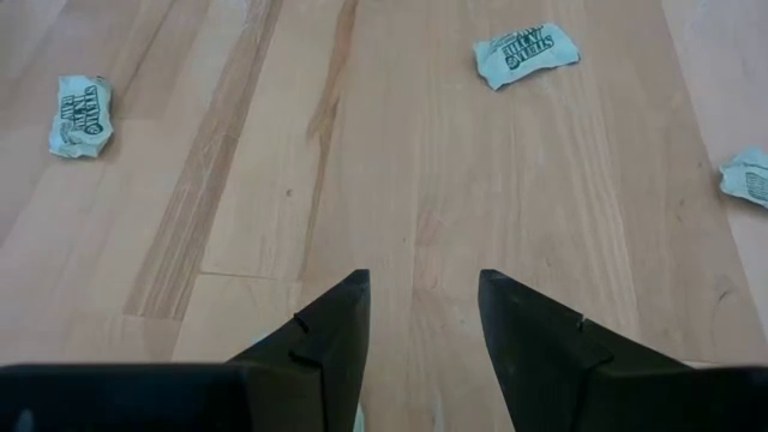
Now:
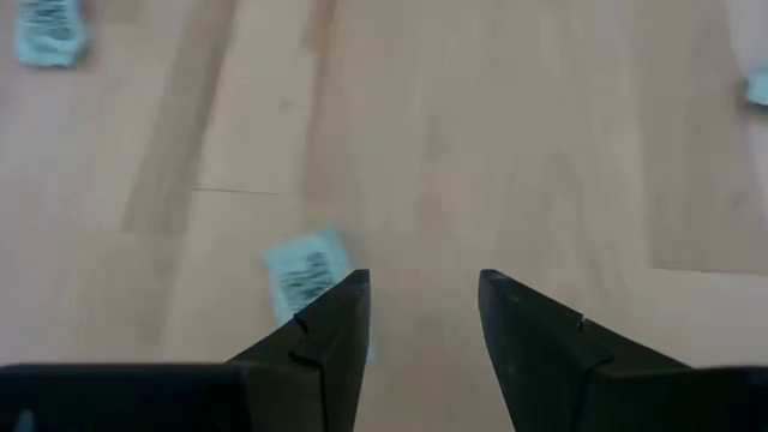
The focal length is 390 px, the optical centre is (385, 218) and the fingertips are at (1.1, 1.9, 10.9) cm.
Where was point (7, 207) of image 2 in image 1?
[12, 290]
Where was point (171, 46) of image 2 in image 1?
[186, 140]
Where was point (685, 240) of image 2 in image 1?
[676, 328]
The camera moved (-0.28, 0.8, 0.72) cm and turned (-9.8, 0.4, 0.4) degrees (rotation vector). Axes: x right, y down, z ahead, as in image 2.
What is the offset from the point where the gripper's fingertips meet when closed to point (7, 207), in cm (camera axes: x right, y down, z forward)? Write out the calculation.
Match in image 1: (12, 290)
Lens distortion: small, but the parallax is too slight for a reliable depth
Depth ≈ 15.8 cm
Right of the camera ≈ -15.5 cm
Down from the camera ≈ -0.5 cm
Offset = (right, down, depth) - fingertips = (-15.5, -0.5, 15.8) - (1.1, 1.9, 10.9) = (-16.6, -2.4, 4.9) cm
Between the fingers? no
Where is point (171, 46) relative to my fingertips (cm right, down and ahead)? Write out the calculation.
Match in image 1: (186, 140)
Lens distortion: small, but the parallax is too slight for a reliable depth
Depth ≈ 18.0 cm
Right of the camera ≈ -10.1 cm
Down from the camera ≈ -8.1 cm
Offset = (right, down, depth) - fingertips = (-10.1, -8.1, 18.0) - (1.1, 1.9, 10.9) = (-11.2, -10.0, 7.1) cm
Between the fingers? no
